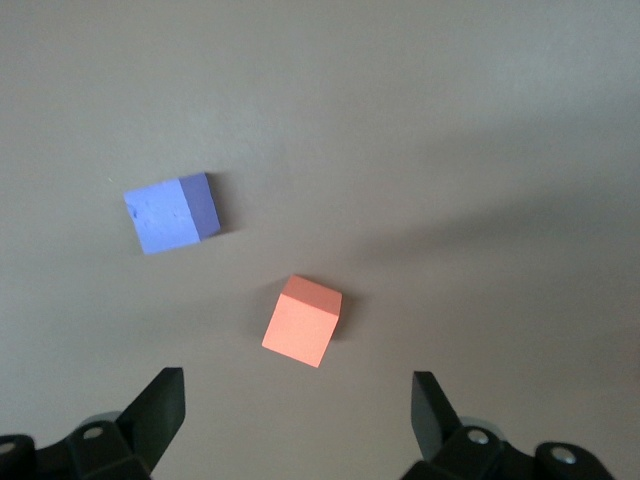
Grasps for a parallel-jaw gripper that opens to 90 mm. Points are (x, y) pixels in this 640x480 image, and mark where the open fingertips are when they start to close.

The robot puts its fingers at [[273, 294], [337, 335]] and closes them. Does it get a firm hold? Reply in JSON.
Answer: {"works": true}

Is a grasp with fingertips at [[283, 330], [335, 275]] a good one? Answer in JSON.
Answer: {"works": false, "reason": "finger_hits_object"}

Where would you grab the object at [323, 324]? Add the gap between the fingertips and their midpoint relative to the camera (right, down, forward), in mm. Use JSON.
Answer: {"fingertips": [[267, 304], [340, 333]], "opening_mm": 81, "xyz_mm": [-20, 76, 398]}

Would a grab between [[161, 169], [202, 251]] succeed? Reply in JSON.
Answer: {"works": true}

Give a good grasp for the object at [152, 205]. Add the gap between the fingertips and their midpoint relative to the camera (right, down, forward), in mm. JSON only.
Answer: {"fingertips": [[165, 172], [185, 250]], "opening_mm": 80, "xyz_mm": [-147, -32, 387]}

